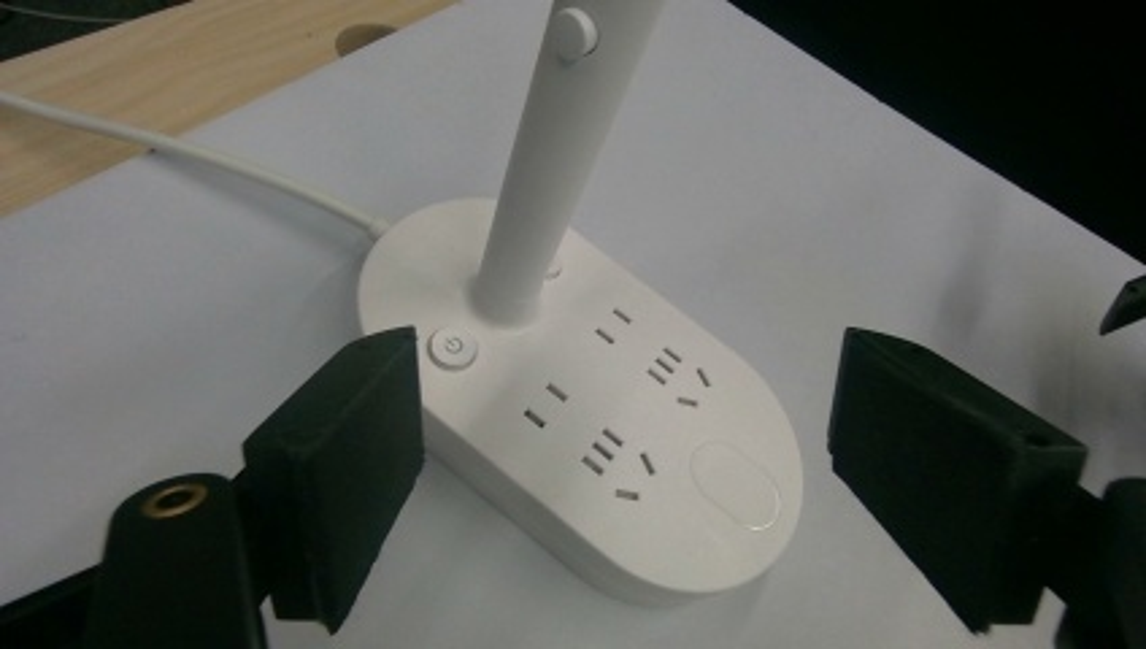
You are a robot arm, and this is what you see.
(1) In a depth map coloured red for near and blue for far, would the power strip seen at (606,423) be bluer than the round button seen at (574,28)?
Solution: Yes.
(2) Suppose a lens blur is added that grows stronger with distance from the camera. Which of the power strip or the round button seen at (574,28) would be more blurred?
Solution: The power strip.
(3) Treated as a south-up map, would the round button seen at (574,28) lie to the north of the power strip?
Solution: No.
